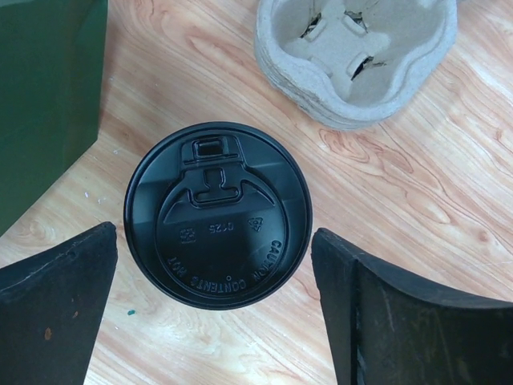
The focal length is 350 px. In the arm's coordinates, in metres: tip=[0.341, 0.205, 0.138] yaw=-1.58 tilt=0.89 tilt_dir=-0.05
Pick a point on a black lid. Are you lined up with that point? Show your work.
Black lid: at (217, 200)
Where the gripper would land, going straight down: (213, 231)
Gap right in the picture ~ 0.002 m
Gap up in the picture ~ 0.013 m
Picture right, in the arm's axes = (cos(yaw), sin(yaw)) = (cos(-1.58), sin(-1.58)) = (-0.009, -1.000)
Picture up, in the arm's axes = (-sin(yaw), cos(yaw)) = (1.000, -0.009)
Move = gap right * picture right + gap up * picture up = 0.002 * (-0.009, -1.000) + 0.013 * (1.000, -0.009) = (0.013, -0.002) m
Target = tip + move = (0.341, 0.205) + (0.013, -0.002) = (0.354, 0.203) m
Distance to move = sqrt(0.013**2 + (-0.002)**2) = 0.013 m
Lined up (within 0.02 m)? 0.013 < 0.02, so yes
